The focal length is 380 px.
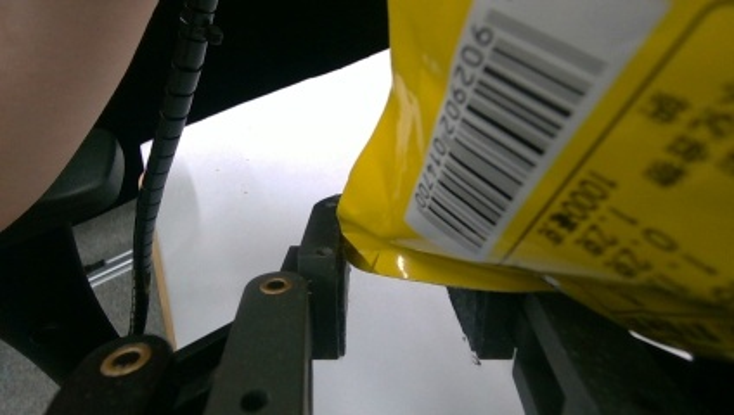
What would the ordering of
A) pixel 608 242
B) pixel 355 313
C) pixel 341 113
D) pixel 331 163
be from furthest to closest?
pixel 341 113, pixel 331 163, pixel 355 313, pixel 608 242

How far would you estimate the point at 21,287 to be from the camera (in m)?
0.268

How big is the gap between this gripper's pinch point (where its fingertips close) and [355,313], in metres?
0.117

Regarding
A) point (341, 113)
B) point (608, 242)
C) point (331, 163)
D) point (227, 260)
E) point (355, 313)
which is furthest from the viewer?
point (341, 113)

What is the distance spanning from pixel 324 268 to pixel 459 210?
0.030 metres

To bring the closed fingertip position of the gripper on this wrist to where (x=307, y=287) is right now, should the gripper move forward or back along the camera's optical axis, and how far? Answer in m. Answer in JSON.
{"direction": "back", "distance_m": 0.040}

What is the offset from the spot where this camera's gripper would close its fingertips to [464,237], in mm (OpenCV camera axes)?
(9, -1, -45)

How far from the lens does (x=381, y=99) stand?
13.79 inches

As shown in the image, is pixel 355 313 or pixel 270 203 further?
pixel 270 203

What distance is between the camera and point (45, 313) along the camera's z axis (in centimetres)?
28.9

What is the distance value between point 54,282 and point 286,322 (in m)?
0.314

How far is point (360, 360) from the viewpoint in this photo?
197 millimetres

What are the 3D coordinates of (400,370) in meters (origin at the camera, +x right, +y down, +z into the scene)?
(0.018, 0.083, 0.191)

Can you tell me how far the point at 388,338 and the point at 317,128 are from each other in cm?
20.1

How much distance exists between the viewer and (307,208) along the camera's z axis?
273 mm

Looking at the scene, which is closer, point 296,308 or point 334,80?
point 296,308

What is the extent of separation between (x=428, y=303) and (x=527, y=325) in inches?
5.61

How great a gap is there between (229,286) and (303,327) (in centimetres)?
19.6

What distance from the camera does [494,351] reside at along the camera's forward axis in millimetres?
81

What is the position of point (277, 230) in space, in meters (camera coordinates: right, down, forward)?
(-0.062, 0.017, 0.264)

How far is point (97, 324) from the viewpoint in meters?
0.326

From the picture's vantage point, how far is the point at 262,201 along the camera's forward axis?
28.5cm

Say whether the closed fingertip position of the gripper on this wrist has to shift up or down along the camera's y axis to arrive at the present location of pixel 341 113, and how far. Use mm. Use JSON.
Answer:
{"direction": "up", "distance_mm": 93}

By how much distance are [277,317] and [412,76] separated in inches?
1.95

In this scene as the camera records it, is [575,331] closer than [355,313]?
Yes

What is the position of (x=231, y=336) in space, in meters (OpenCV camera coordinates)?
(-0.021, 0.021, 0.060)

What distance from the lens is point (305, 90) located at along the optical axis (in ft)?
1.251
